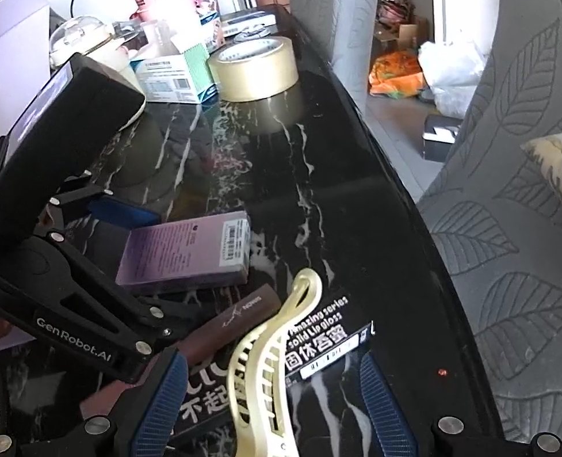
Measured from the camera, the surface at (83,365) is 19.1 cm away.
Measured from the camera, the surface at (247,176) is 28.9 cm away.
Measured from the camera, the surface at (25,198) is 10.3 cm away.
